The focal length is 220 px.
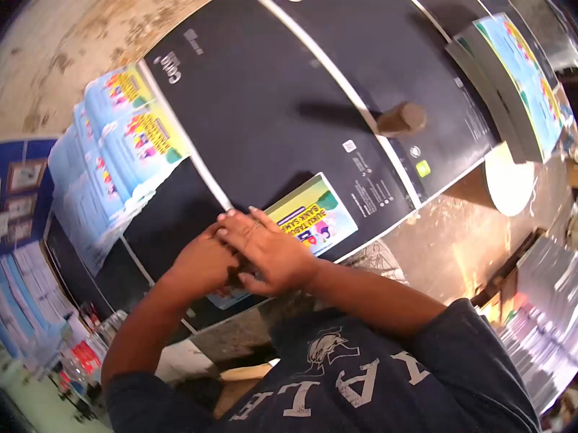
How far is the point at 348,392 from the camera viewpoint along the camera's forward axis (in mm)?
161

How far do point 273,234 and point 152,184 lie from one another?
0.253 metres

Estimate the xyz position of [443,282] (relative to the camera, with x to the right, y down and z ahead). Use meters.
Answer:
(1.035, 0.444, 1.188)

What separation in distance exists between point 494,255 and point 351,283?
5.294 feet

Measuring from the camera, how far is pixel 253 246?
0.302 meters

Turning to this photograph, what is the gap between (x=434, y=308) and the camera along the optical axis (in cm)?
23.2

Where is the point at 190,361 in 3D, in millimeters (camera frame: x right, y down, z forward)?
(-863, 1254, 1485)

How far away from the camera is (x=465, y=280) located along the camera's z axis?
1.174 meters

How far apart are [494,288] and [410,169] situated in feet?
5.776

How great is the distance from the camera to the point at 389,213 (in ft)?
1.164

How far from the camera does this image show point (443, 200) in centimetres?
106.1

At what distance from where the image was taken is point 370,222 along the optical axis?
36.4cm

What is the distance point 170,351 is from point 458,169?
212.3 cm

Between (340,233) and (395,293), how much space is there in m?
0.130

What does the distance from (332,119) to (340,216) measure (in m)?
0.162

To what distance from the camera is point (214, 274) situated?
0.299 metres

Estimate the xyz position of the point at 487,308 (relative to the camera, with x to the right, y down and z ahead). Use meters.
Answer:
(1.411, 0.659, 0.998)

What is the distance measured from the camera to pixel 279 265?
31.1 centimetres
